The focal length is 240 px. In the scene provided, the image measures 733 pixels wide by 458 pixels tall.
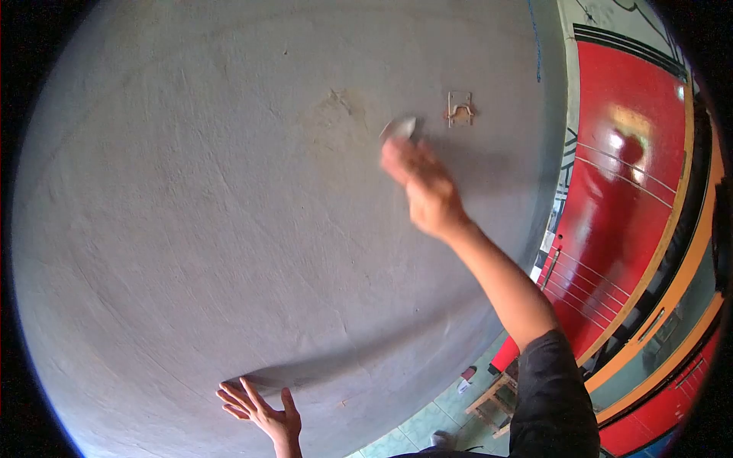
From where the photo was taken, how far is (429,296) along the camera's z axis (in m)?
0.52

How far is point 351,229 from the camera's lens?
0.31m

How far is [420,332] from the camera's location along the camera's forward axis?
585 mm

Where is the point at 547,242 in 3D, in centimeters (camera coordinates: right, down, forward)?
(106.5, 2.6, 113.0)

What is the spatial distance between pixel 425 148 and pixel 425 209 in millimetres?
88

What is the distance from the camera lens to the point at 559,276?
74.9cm

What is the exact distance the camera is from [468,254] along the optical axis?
1.057 ft

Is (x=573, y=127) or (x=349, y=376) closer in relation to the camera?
(x=349, y=376)

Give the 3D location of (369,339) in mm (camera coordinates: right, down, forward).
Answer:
(-3, 211, 455)

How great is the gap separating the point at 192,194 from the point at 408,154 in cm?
25.4

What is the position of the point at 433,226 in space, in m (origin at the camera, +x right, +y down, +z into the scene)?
(0.087, -0.016, 0.322)

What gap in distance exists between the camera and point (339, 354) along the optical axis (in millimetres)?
418

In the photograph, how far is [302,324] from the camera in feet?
1.08

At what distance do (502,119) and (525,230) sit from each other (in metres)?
0.57

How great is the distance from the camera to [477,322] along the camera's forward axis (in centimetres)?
97.1

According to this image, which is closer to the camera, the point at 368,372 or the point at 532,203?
the point at 368,372

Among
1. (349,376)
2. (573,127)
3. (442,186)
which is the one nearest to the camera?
(442,186)

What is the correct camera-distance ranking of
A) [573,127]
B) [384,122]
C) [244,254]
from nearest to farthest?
1. [244,254]
2. [384,122]
3. [573,127]

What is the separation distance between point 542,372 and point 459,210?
26.0 centimetres

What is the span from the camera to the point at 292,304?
30.3 centimetres

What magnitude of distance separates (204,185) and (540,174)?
95.7cm

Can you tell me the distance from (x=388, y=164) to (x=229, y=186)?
7.37 inches

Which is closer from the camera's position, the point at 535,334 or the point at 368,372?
the point at 535,334
